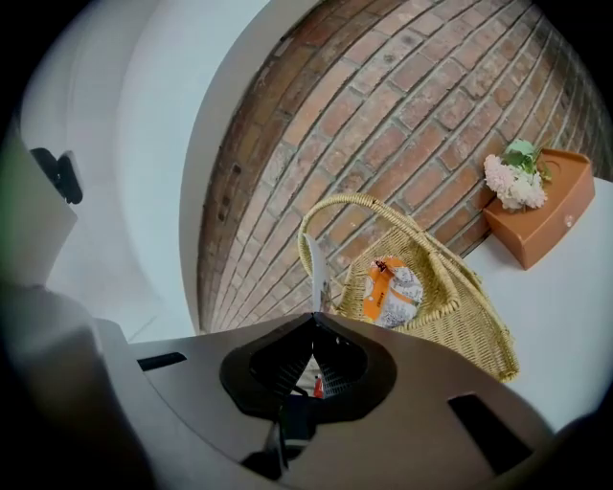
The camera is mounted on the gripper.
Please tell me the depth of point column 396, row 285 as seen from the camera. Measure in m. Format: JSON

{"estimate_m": 0.117}

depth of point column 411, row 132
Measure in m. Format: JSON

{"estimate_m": 0.213}

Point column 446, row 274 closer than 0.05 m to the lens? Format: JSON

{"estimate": false}

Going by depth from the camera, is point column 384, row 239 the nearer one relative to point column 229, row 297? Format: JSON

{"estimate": true}

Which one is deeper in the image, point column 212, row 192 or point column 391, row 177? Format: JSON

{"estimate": "point column 212, row 192"}

